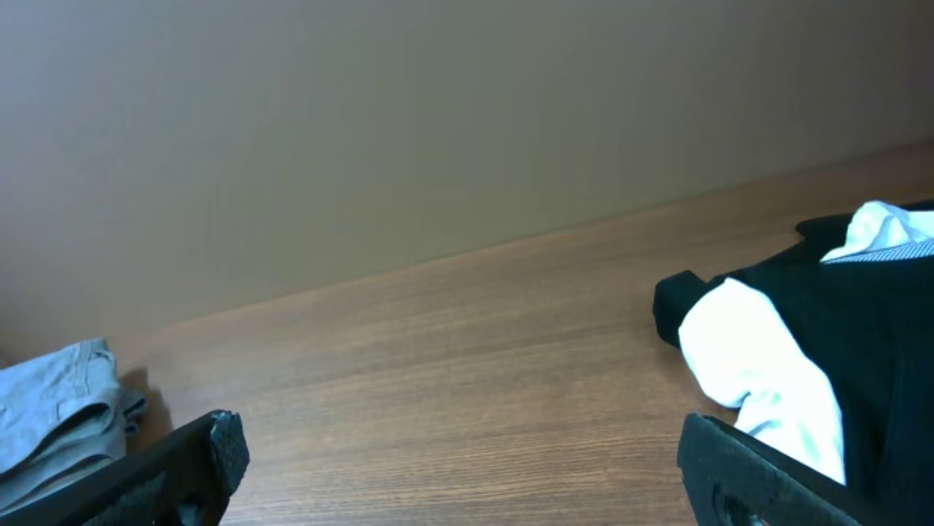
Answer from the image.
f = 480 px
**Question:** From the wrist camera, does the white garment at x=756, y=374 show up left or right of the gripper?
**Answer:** Right.

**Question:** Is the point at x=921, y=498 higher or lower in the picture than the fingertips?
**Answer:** The point at x=921, y=498 is lower in the picture.

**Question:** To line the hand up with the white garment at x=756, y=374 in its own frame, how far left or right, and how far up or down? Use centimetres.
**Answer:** Move the gripper 17.6 cm right and 10.9 cm down.

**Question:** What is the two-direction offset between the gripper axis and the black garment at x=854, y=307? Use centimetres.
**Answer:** In the gripper's own frame, pointing the fingers straight at the black garment at x=854, y=307 calls for a shift of 26.6 cm right and 9.1 cm down.

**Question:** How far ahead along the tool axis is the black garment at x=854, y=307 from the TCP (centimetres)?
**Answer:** It's 20.8 cm.

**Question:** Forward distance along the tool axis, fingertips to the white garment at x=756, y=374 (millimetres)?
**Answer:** Close to 159 mm.

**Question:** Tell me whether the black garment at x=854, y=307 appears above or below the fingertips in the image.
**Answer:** In the image, the black garment at x=854, y=307 is above the fingertips.

